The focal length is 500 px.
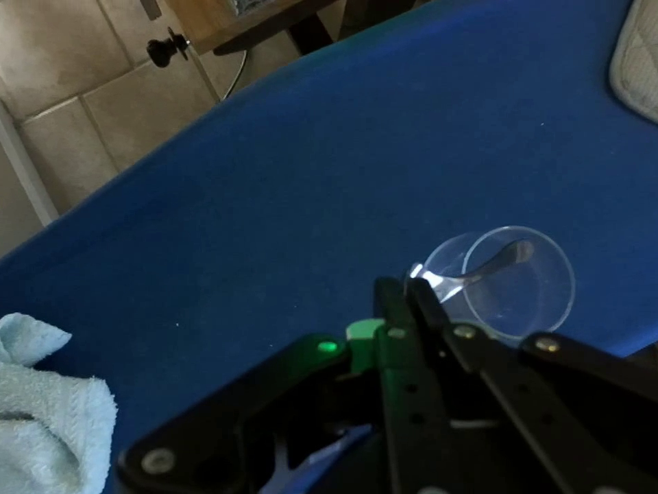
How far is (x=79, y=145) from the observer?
126.5 centimetres

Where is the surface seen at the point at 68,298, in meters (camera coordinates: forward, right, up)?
(0.392, -0.207, -0.041)

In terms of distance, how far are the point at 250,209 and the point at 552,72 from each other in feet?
0.950

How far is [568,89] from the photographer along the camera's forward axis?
17.61 inches

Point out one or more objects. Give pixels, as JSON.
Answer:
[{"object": "spoon", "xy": [477, 272]}]

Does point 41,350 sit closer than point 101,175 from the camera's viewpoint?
Yes

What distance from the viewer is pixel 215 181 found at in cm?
40.9

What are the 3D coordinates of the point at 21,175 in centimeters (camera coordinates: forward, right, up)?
(117.2, -73.0, 16.9)

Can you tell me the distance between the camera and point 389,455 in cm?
7.8

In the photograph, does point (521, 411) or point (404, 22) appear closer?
point (521, 411)

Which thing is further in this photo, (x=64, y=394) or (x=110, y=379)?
(x=110, y=379)

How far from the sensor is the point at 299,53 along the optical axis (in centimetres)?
127.4

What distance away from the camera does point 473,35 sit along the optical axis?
17.50 inches

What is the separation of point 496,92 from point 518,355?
37.0cm

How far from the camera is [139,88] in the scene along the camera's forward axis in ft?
4.217

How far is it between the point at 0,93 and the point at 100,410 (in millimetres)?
1231

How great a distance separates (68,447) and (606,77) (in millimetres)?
526

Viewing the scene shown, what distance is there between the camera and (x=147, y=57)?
128.8 cm
